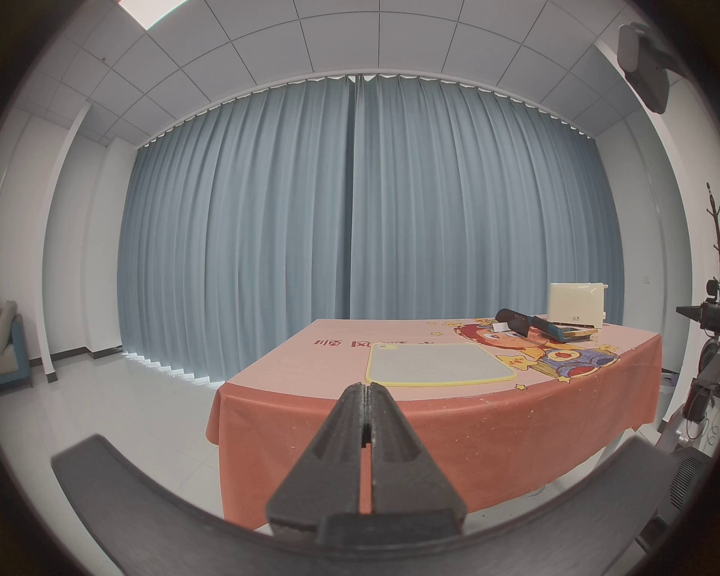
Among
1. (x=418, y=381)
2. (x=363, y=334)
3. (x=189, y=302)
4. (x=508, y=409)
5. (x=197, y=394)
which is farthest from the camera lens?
(x=189, y=302)

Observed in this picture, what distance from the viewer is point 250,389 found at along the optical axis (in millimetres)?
243

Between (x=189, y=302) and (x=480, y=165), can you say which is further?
(x=189, y=302)

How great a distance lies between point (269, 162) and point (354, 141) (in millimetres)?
677

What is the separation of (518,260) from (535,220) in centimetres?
40.6

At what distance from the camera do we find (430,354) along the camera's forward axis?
1.276 feet

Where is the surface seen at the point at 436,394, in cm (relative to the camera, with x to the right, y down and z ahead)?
(10.6, 14.8, 24.0)

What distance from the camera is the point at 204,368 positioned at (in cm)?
139.8

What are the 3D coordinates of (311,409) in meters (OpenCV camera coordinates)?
(-0.059, 0.150, 0.213)

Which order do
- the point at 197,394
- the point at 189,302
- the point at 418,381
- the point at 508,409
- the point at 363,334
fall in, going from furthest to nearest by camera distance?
the point at 189,302, the point at 197,394, the point at 363,334, the point at 418,381, the point at 508,409

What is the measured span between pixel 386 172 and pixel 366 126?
453mm

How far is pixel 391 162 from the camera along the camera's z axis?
126.6cm

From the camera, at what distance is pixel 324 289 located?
1.285 meters

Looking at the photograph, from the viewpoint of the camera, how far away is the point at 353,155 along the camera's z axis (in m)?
1.242

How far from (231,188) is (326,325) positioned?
145.9 centimetres

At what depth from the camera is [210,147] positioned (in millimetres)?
1334

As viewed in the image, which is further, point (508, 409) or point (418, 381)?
point (418, 381)

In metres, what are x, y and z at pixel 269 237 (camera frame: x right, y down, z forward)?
(-0.647, -0.361, 1.323)

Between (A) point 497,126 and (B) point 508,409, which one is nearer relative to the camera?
(B) point 508,409

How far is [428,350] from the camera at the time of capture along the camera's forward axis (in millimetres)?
411

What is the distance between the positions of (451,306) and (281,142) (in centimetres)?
180.5

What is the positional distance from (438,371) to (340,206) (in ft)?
3.944

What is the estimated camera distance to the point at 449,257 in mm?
1254
